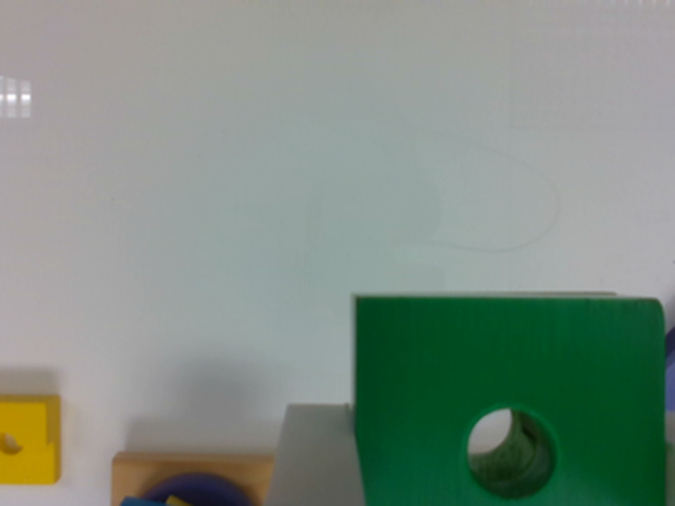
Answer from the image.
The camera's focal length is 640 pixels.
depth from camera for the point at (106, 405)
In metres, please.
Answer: 0.382
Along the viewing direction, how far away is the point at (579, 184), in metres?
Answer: 0.383
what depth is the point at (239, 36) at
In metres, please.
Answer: 0.377
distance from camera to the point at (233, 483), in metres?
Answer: 0.363
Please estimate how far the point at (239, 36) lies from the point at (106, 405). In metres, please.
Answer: 0.229
